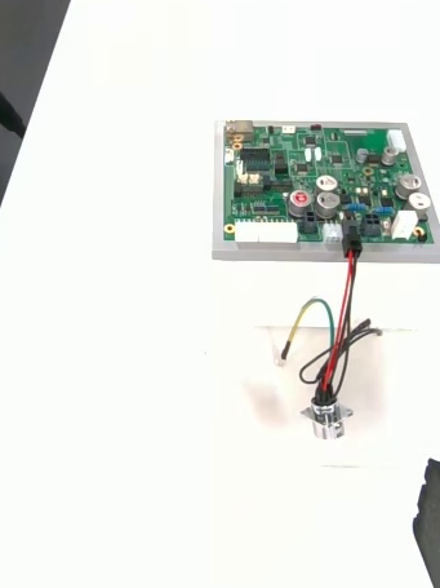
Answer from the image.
Query: Give me the range from the camera to the spot at [217, 197]. Measure in millimetres.
Result: 448
Query: Work out how far the spot at [173, 331] is from the camera's viewpoint. Measure in millimetres.
Result: 542
Query: Ranking the spot at [309, 208] and the spot at [290, 318] by distance from the camera, which comes out farther?
Result: spot at [290, 318]
Query: From the camera's point of view, is the spot at [319, 345] more than 200 mm away?
Result: Yes
Query: Tell me how far into the scene the spot at [26, 334] sits, measured from the camera. Measure in millimetres.
Result: 535
Query: How far from the spot at [217, 197] is the spot at [26, 334] (millimetres)?
Result: 255
Query: Looking at this photo, what's the depth of the spot at [253, 414] (millimetres)?
Result: 501
